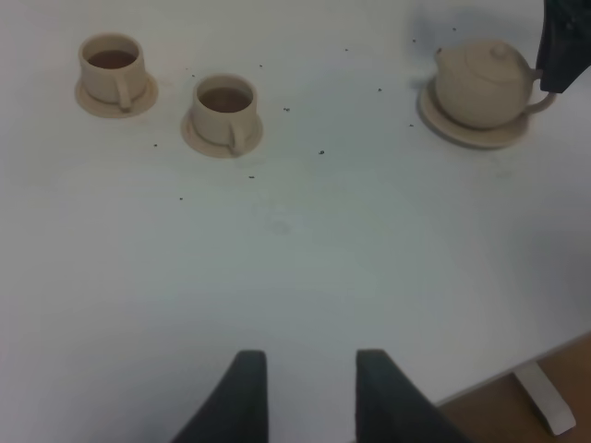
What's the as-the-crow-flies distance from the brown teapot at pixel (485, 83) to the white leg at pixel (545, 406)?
42.3 cm
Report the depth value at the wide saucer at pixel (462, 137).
51.2 cm
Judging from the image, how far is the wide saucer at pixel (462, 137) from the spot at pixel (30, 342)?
38.5 cm
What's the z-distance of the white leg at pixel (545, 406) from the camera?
68.7 cm
